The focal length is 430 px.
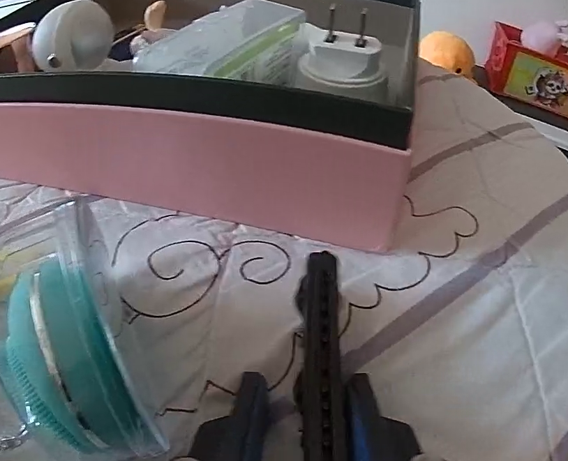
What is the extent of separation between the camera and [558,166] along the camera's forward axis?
0.207 meters

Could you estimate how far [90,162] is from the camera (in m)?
0.165

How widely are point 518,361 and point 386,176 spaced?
75 millimetres

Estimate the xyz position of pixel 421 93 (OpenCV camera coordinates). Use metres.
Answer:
(0.085, -0.089, 0.253)

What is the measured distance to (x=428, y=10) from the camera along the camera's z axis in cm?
110.5

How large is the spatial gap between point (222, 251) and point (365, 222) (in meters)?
0.052

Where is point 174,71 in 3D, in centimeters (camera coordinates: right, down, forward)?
(-4.0, -5.9, 14.7)

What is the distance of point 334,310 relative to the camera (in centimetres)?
12.3

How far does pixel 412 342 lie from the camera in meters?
0.127

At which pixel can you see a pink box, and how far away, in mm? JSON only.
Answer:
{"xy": [171, 152], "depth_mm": 151}

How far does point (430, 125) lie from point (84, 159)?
0.576 ft

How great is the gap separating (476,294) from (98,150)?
0.504ft

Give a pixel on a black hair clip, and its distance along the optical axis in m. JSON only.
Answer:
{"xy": [321, 361], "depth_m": 0.109}

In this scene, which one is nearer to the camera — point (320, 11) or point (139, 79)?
point (139, 79)

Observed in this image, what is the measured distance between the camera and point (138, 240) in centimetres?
15.7

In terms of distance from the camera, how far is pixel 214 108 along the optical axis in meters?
0.135

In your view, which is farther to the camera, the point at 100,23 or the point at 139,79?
the point at 100,23

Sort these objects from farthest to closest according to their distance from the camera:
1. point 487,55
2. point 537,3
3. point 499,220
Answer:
point 487,55, point 537,3, point 499,220

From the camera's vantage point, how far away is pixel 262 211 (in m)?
0.158
